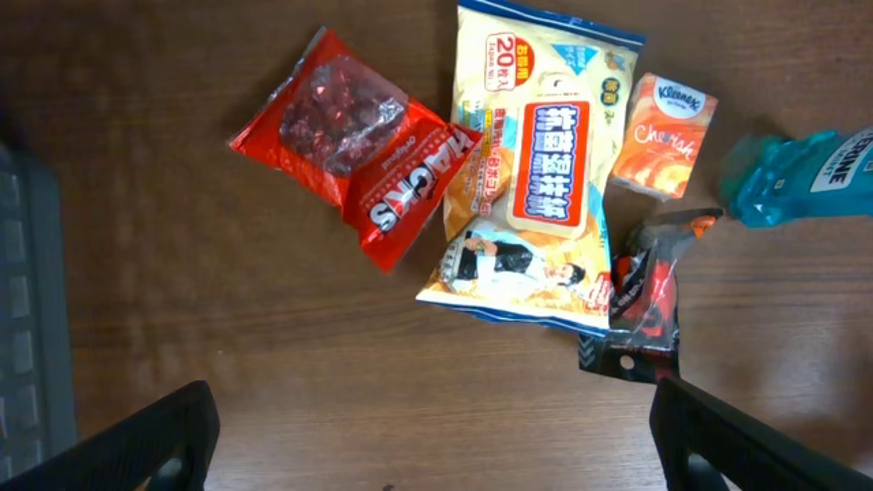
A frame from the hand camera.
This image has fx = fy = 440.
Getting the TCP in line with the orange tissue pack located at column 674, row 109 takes 0.16 m to the right and 0.02 m up.
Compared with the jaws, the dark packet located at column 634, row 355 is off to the right.
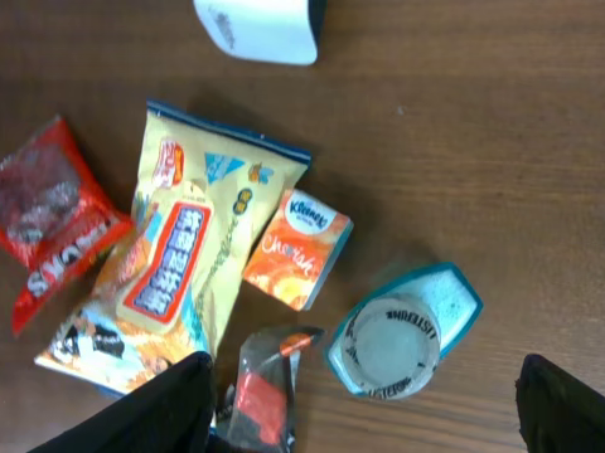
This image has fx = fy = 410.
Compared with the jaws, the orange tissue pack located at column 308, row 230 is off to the left.
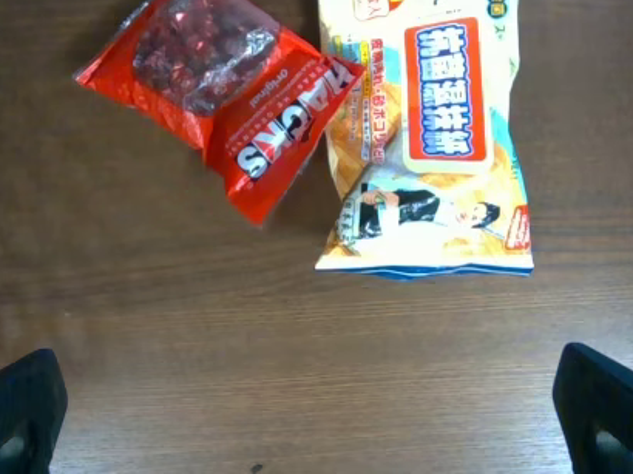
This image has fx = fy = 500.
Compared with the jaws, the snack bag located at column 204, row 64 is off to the left.
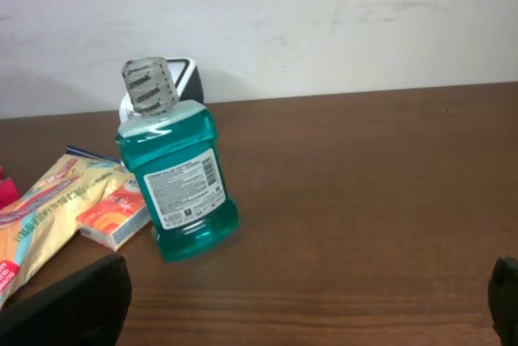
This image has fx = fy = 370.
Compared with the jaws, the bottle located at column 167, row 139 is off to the left.
